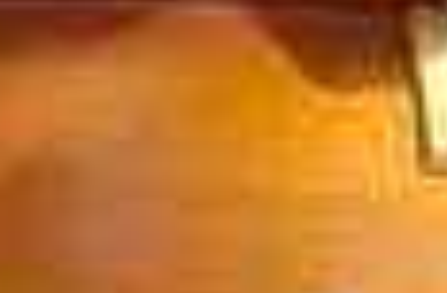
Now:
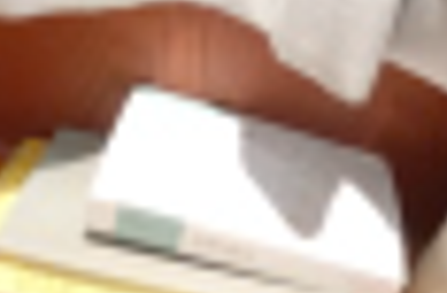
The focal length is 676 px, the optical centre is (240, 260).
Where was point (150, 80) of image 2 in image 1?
out of view
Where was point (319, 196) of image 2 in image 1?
out of view
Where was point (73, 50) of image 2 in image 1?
out of view
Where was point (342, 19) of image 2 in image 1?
out of view
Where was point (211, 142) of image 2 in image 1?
out of view
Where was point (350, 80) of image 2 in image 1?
out of view
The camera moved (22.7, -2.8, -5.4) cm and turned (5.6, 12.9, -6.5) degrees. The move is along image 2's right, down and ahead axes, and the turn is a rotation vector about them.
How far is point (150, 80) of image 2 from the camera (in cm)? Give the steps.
Same point in image 1: out of view, so can't triangulate
Depth by eye ≈ 55.5 cm
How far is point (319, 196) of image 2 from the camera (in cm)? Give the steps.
Same point in image 1: out of view, so can't triangulate
Depth by eye ≈ 50.0 cm
